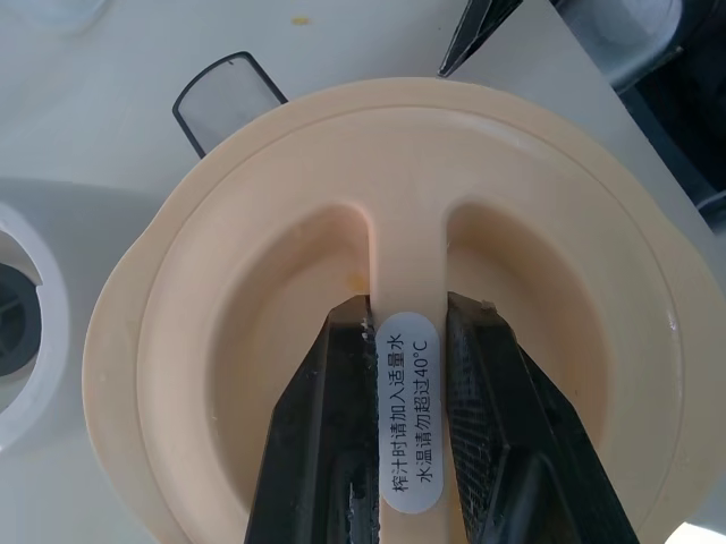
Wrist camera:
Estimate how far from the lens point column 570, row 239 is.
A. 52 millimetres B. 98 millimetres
B

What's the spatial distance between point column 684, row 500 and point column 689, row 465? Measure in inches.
0.3 inches

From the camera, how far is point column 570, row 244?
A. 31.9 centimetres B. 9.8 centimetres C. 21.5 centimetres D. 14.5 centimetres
B

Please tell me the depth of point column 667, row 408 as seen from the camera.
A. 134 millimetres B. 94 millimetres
B

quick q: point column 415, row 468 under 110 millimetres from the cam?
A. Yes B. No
A

